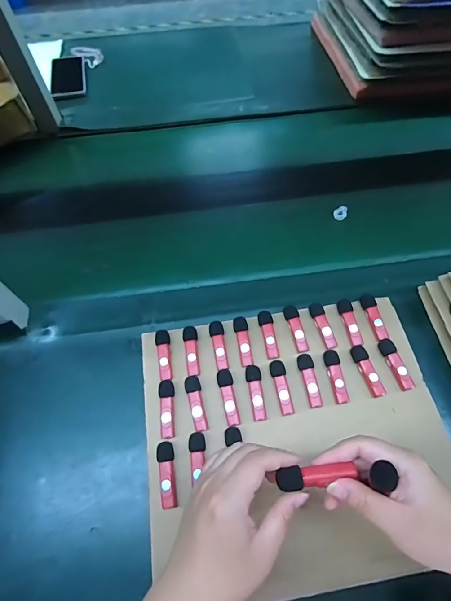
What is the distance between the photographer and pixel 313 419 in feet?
1.467

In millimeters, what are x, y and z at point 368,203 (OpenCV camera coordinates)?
(284, -195, 693)

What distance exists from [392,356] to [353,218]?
0.308 m

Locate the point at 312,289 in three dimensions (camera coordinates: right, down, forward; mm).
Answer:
(133, -18, 545)

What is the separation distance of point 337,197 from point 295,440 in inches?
18.27

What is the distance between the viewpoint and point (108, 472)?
42.6 cm

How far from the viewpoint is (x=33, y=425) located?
0.447 metres

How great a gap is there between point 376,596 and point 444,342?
29.6 cm

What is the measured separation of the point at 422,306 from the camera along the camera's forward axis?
0.509 metres

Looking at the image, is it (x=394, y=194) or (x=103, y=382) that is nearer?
(x=103, y=382)

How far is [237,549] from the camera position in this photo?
10.37 inches

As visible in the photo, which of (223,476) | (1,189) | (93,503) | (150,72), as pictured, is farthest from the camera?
(150,72)

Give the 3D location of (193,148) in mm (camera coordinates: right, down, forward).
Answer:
(-69, -329, 744)

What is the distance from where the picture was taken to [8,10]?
51.7cm

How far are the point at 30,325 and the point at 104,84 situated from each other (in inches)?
23.56

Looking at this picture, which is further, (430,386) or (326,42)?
(326,42)

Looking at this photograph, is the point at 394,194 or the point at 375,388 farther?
the point at 394,194

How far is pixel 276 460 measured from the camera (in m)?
0.297

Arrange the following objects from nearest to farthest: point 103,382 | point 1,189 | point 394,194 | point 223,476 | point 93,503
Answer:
point 223,476 < point 93,503 < point 103,382 < point 1,189 < point 394,194

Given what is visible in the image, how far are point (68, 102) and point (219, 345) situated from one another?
65.0cm

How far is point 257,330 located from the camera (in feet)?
1.586

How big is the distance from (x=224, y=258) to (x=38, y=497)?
39.2 cm

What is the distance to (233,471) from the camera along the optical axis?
285mm
